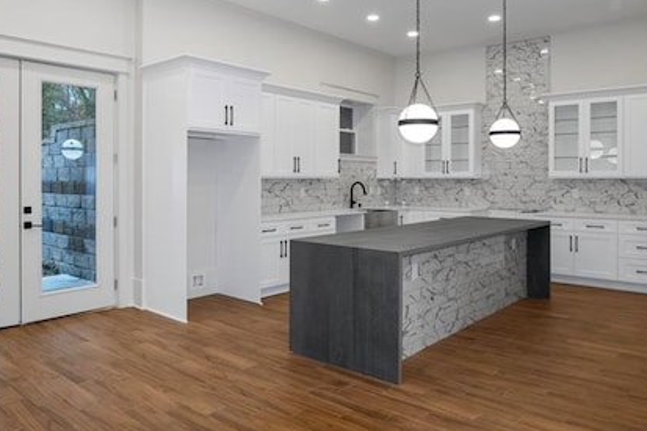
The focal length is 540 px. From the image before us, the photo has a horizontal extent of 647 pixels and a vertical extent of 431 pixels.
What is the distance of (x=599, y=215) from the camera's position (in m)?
6.67

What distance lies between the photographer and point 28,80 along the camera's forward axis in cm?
475

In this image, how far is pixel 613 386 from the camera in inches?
140

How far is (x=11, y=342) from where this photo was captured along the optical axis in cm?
437

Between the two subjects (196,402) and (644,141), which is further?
(644,141)

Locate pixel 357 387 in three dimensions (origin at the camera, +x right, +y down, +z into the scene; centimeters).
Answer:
(22, 109, 352)

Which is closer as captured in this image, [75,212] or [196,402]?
[196,402]

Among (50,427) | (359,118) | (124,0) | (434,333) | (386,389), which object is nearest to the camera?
(50,427)

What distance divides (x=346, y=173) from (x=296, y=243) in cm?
411

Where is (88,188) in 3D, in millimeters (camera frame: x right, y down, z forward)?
(-2306, -268, 5228)

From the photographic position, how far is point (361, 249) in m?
3.70

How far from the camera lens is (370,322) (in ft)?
12.1

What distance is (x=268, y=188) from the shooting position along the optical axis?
22.4ft

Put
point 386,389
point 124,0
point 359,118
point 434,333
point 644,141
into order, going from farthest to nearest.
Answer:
point 359,118
point 644,141
point 124,0
point 434,333
point 386,389

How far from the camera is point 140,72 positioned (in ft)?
17.8

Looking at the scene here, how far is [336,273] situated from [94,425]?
1750 mm

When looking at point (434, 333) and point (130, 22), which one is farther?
point (130, 22)

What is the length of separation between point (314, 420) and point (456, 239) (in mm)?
1812

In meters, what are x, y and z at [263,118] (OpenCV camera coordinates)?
(-0.71, -1.16, 6.29)

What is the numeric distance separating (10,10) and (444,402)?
468 centimetres

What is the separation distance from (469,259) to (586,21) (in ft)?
12.8

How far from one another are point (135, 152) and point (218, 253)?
1482 mm

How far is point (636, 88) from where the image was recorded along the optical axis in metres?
6.27
